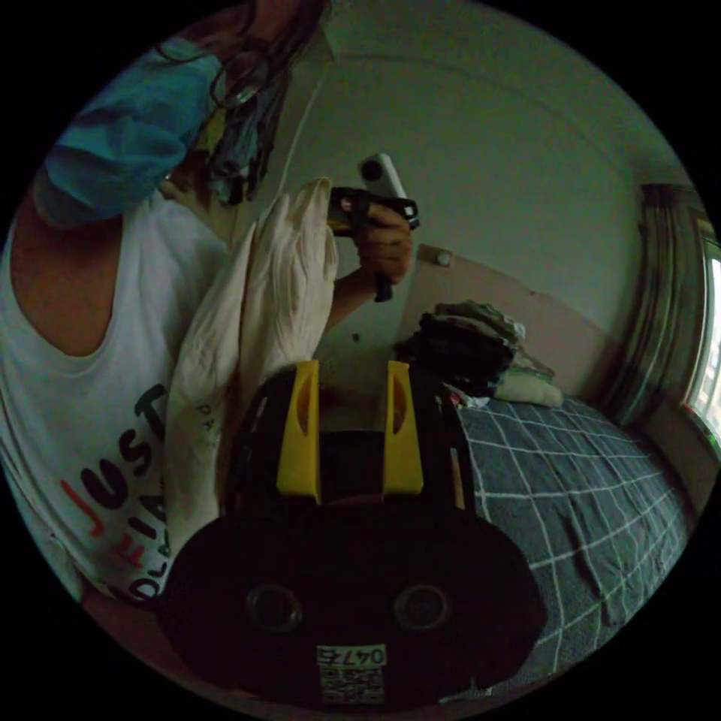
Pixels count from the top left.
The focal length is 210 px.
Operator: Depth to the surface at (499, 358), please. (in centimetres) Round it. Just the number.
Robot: 67
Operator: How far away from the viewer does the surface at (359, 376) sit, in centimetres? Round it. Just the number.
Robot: 145
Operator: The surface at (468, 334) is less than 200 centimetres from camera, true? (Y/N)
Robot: Y
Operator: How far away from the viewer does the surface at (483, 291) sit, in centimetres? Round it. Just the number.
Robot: 116
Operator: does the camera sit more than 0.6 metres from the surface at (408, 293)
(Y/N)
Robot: Y
